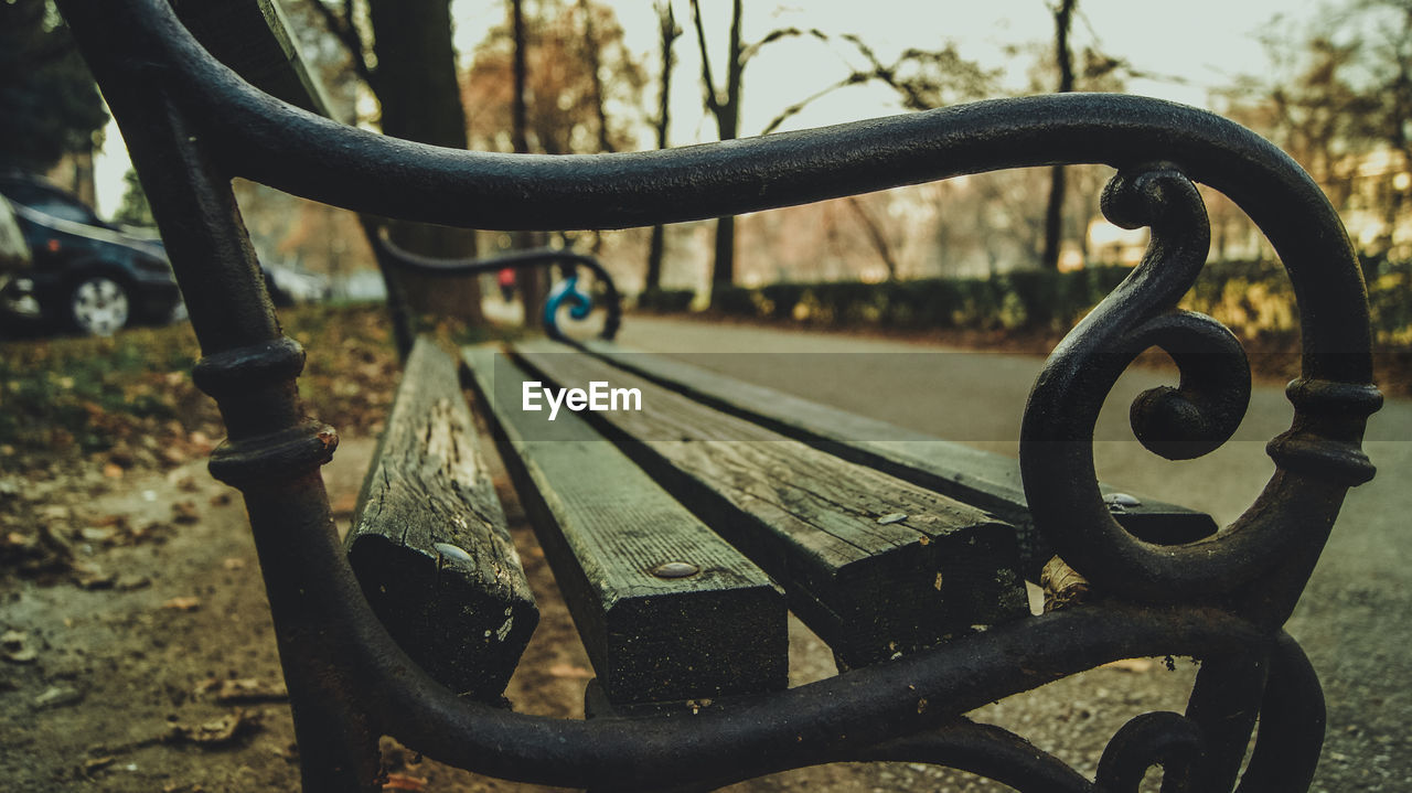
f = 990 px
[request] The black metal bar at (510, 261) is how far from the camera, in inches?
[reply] Around 62.7 inches.
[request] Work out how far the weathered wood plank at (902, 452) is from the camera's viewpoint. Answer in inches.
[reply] Around 28.1 inches.
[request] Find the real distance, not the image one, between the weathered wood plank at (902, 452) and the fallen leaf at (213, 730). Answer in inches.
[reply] Around 24.7 inches.
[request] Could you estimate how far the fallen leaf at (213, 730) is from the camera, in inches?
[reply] Around 33.4 inches.
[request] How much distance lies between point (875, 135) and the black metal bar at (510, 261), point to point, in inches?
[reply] Around 47.3 inches.
